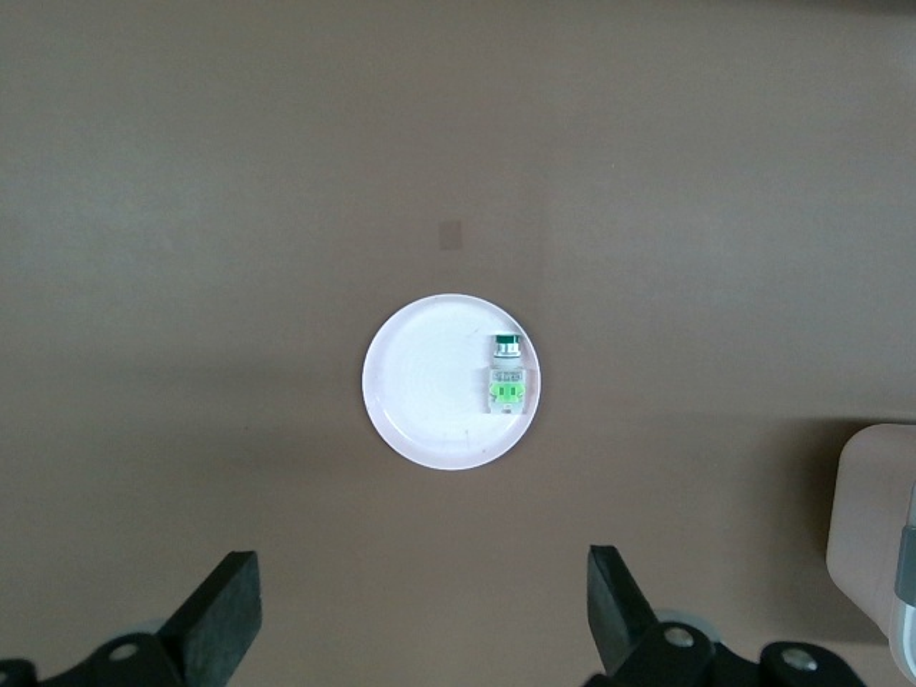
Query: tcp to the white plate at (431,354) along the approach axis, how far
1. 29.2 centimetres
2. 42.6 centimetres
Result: 2
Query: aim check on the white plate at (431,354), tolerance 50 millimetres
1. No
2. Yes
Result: 2
